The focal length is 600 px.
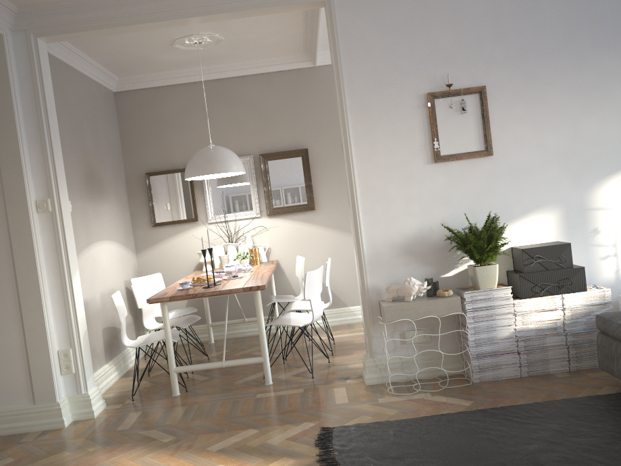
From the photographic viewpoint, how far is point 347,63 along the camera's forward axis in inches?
158

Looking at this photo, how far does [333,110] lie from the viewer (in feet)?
20.2

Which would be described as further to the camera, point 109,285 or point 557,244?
point 109,285

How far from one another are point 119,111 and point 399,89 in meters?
3.32

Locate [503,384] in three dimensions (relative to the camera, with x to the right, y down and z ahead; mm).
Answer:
(1207, 950, 3769)

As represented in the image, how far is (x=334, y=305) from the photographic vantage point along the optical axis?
6.24 meters

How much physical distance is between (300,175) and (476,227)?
101 inches

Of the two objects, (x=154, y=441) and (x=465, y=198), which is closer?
(x=154, y=441)

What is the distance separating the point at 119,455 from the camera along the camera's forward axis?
11.0 feet

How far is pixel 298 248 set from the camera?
20.4 feet

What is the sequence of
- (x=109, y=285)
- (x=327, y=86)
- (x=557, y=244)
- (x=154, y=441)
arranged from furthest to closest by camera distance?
(x=327, y=86)
(x=109, y=285)
(x=557, y=244)
(x=154, y=441)

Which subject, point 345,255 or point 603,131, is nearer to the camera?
point 603,131

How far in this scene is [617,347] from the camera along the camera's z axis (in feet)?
10.9

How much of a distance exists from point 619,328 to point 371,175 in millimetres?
1739

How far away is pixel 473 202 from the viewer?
4.08m

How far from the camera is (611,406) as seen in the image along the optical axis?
10.5 ft

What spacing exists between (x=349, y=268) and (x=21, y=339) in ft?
10.7

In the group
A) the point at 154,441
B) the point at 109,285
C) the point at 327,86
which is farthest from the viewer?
the point at 327,86

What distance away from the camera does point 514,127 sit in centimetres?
406

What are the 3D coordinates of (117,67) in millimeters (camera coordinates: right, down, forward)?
(-1821, -1565, 5630)

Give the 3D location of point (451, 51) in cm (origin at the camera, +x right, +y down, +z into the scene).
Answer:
(95, -121, 403)

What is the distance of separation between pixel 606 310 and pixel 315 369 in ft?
6.85

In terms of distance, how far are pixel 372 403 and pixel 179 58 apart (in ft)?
12.0
